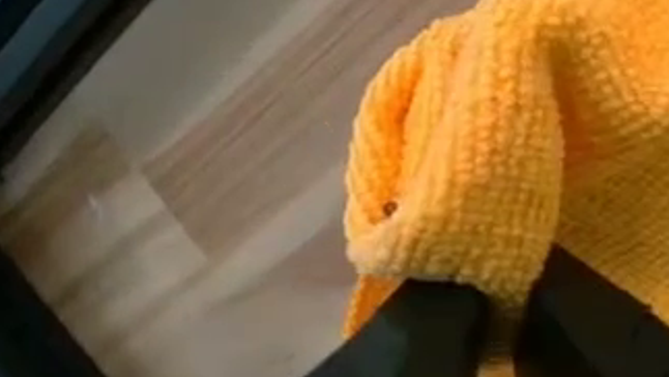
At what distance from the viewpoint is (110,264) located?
0.171 meters

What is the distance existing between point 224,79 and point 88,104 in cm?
3.6

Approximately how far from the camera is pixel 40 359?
0.564 ft

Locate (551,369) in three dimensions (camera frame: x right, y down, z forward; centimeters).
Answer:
(2.5, 2.1, 7.7)

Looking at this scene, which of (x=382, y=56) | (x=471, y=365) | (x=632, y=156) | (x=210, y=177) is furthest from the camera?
(x=210, y=177)

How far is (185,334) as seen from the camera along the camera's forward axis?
16.8 centimetres

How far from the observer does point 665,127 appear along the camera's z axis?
3.43 inches

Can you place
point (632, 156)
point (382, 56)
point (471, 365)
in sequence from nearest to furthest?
point (471, 365) < point (632, 156) < point (382, 56)

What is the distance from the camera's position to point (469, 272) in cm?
8.3

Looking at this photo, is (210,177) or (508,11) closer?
(508,11)

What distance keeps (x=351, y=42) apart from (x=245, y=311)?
67 millimetres

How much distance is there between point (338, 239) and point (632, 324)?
3.23 inches

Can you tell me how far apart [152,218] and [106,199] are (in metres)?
0.012

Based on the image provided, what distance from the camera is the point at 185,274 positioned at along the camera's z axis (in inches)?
6.42

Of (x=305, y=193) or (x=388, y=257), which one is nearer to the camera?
(x=388, y=257)

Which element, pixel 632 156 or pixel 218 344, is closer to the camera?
pixel 632 156

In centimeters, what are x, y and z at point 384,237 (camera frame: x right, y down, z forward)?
(0.7, 0.6, 8.6)

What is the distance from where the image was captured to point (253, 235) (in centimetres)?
15.3

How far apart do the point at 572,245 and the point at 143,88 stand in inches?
3.90

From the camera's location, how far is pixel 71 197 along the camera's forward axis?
170 millimetres

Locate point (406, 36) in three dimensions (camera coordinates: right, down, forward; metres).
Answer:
(0.014, -0.030, 0.128)

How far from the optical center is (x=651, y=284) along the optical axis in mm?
105

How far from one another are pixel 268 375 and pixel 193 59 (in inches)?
2.90
